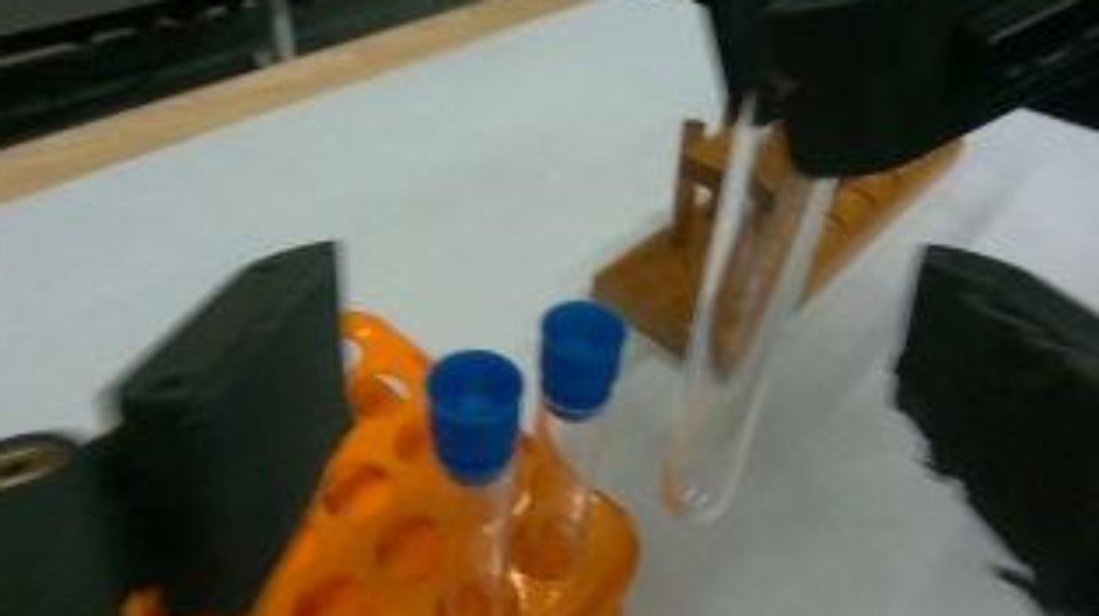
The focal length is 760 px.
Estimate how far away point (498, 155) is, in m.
0.42
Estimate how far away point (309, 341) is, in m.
0.09
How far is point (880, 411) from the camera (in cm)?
28.3
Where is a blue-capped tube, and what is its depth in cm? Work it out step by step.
Position in the image: (582, 323)
Opposite edges: (535, 436), (601, 445)
Span in the image = √((601 - 535)² + (445 - 436)²) = 67 px
Real span ≈ 1.3 cm
Depth = focal length · real span / span in the image = 760 · 1.3 / 67 = 14.7 cm
